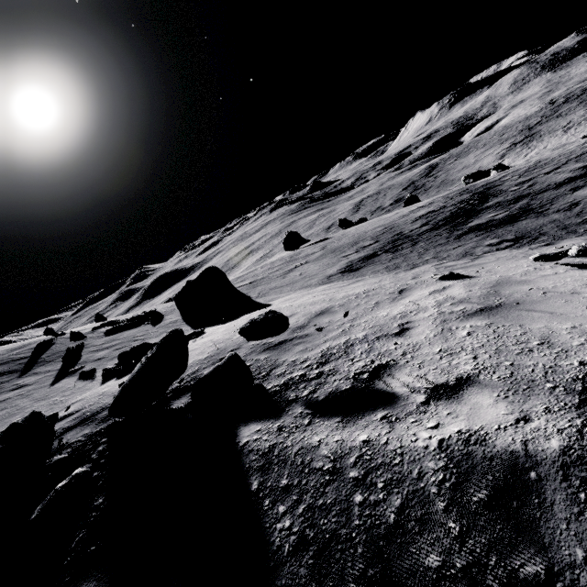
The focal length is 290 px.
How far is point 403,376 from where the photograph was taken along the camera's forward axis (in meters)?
3.79

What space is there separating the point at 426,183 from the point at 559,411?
228 ft

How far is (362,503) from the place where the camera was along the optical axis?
8.05 ft

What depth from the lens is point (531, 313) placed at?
4.48m

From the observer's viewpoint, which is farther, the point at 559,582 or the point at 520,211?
the point at 520,211

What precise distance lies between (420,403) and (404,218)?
67.0 ft

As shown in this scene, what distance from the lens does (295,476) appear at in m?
2.92

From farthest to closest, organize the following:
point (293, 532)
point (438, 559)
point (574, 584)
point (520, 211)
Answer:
point (520, 211)
point (293, 532)
point (438, 559)
point (574, 584)

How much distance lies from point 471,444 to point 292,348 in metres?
4.21

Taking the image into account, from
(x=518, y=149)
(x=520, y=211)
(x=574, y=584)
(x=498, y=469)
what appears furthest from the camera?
(x=518, y=149)

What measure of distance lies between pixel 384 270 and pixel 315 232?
2429 inches

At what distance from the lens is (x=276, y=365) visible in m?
5.73

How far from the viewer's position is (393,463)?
8.52ft

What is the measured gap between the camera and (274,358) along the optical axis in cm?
619

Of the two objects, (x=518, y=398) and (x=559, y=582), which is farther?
(x=518, y=398)

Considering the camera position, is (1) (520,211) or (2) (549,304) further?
(1) (520,211)

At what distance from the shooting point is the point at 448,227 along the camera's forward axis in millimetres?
15586

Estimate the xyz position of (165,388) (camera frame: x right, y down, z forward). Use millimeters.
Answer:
(-2396, 1778, 5496)

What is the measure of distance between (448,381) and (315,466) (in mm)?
1770

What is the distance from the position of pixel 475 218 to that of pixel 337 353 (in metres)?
14.2

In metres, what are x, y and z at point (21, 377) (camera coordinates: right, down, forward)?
(-10.93, 3.37, 11.80)

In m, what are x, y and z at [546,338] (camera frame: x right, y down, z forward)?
(3.17, 0.57, 3.68)

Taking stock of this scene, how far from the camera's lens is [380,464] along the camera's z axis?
104 inches
